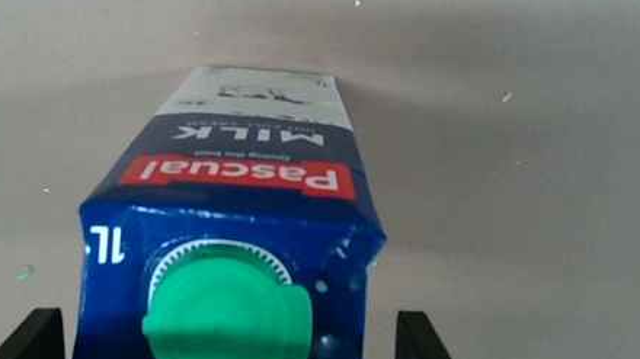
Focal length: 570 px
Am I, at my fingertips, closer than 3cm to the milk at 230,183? no
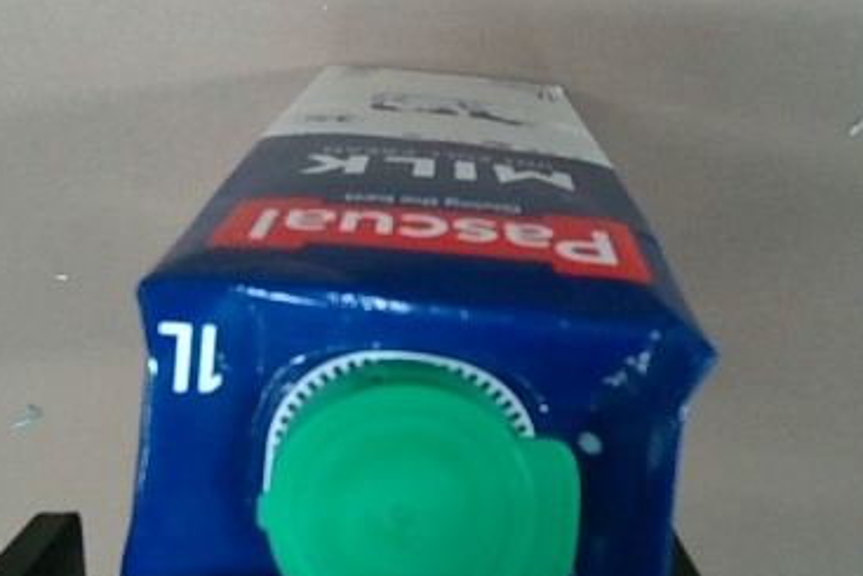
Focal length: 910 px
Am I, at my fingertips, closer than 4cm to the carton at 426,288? no
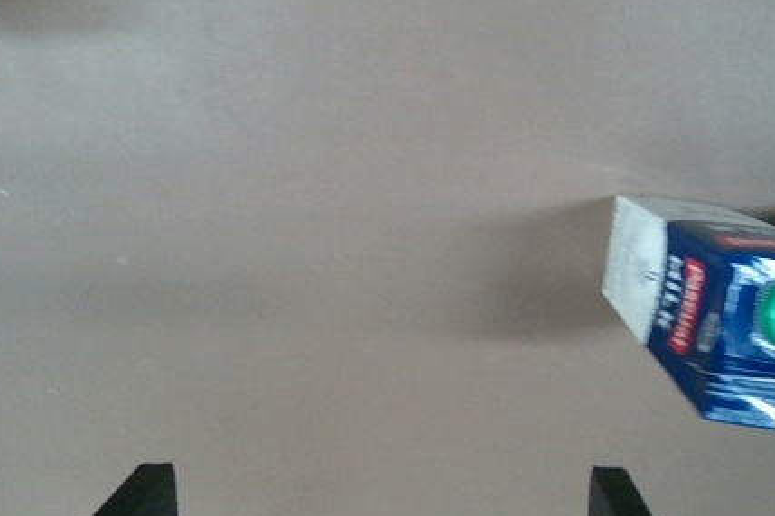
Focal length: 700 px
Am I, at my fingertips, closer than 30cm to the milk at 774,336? yes
